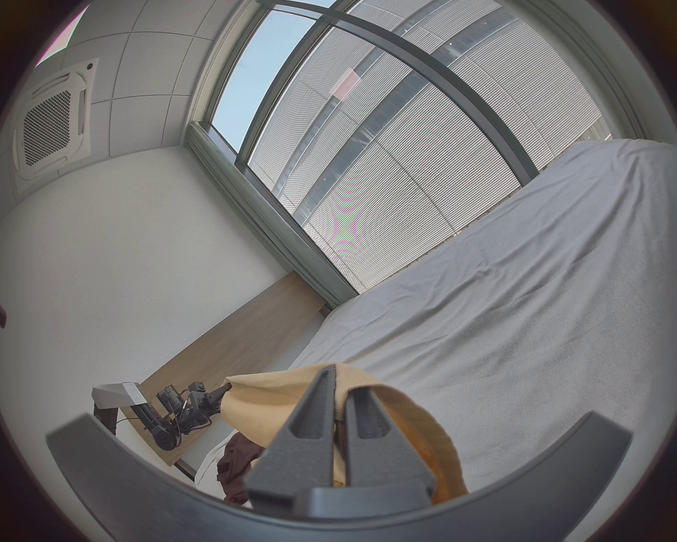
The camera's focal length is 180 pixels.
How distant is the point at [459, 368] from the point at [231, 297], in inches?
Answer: 50.9
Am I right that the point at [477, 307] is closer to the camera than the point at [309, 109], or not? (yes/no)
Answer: Yes
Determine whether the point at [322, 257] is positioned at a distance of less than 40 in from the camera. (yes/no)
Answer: No
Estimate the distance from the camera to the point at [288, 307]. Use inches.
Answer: 51.9
